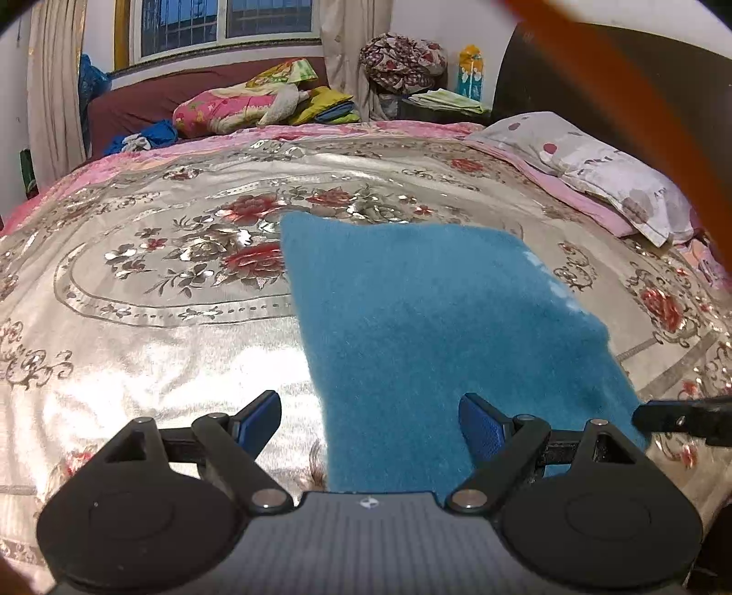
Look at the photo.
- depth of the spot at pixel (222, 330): 27.4 cm.
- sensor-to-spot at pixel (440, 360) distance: 17.2 cm.
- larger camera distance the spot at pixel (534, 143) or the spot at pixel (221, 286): The spot at pixel (534, 143).
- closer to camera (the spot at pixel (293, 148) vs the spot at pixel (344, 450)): The spot at pixel (344, 450).
